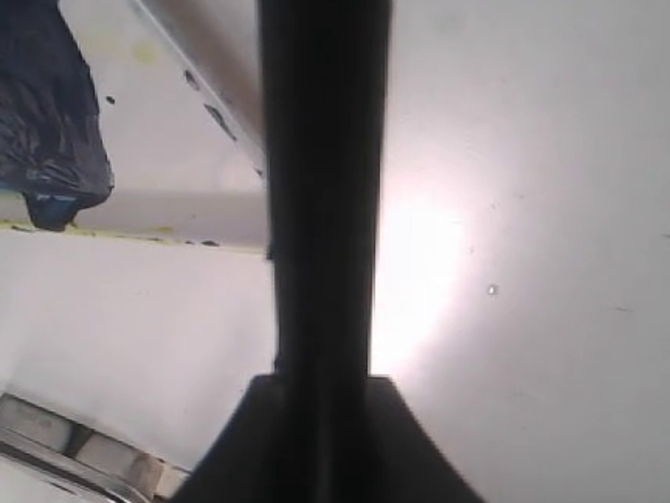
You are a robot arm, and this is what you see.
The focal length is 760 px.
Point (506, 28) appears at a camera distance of 14.1 cm.
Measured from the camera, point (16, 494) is 125.2 cm away.
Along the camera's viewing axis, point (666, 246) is 17.7 cm out.
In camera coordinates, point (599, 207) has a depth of 17.5 cm.
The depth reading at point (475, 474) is 39.2 cm.
